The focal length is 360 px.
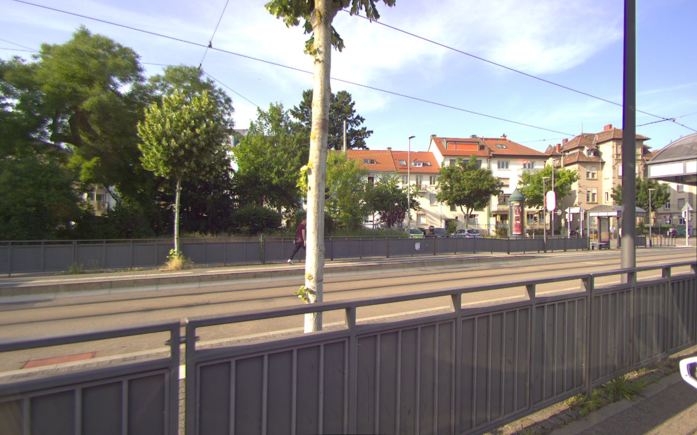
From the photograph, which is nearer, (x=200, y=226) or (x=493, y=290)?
(x=493, y=290)

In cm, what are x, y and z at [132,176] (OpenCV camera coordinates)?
(-1235, -238, 2015)

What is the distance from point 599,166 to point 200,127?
6897 centimetres

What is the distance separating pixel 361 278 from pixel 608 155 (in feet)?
215

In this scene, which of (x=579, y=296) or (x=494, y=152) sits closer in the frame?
(x=579, y=296)

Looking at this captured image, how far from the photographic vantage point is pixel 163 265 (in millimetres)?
11476

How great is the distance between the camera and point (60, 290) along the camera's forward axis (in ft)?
26.7

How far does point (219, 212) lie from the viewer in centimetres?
2637

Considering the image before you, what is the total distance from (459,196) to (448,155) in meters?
12.6

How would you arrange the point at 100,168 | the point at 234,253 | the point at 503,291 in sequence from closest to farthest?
the point at 503,291, the point at 234,253, the point at 100,168

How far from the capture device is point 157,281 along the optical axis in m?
9.19

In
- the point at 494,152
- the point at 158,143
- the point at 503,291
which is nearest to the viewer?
the point at 503,291

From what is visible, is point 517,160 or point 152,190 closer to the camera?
point 152,190

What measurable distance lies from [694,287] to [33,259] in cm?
1417

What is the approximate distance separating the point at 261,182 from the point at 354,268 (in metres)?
19.1

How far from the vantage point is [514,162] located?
196ft

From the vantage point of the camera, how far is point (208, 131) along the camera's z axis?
11.8 m

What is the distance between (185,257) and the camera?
11.9 metres

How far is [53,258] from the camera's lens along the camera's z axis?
33.9ft

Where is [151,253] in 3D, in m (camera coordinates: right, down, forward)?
(-6.46, 1.06, 11.60)

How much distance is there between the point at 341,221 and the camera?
97.6 ft

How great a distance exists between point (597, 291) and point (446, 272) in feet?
17.7

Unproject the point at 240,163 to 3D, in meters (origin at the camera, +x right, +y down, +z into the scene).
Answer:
(-9.42, -4.63, 30.41)
